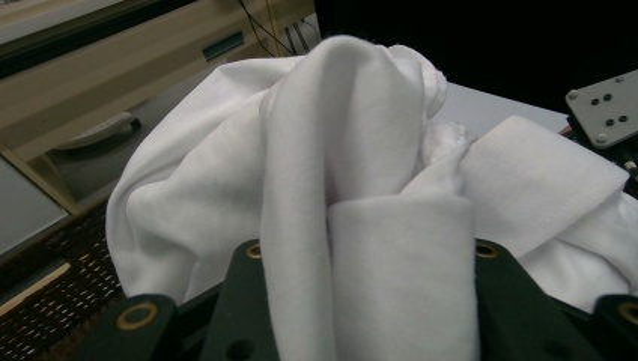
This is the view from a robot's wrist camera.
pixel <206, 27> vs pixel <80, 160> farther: Pixel <80, 160>
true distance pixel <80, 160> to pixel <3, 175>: 57 centimetres
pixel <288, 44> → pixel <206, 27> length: 53 centimetres
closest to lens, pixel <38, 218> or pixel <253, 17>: Pixel <38, 218>
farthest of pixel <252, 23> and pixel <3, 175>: Pixel <252, 23>
